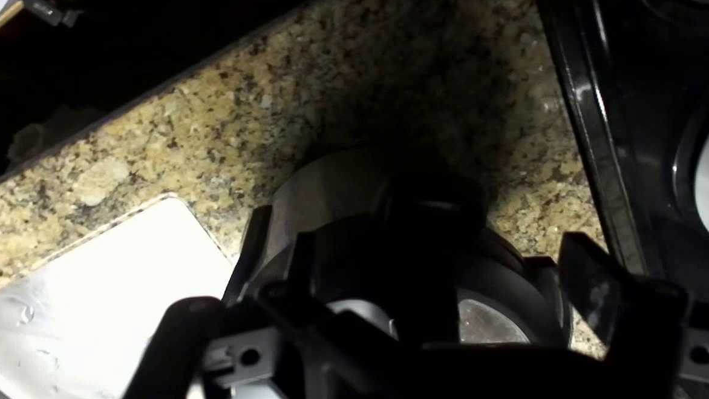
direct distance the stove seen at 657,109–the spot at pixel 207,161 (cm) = 44.8
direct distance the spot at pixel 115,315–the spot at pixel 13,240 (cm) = 27.4
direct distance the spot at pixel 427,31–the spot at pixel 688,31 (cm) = 23.6
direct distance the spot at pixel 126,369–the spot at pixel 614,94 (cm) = 81.1
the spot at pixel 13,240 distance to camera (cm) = 46.4
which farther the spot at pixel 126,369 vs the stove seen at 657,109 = spot at pixel 126,369
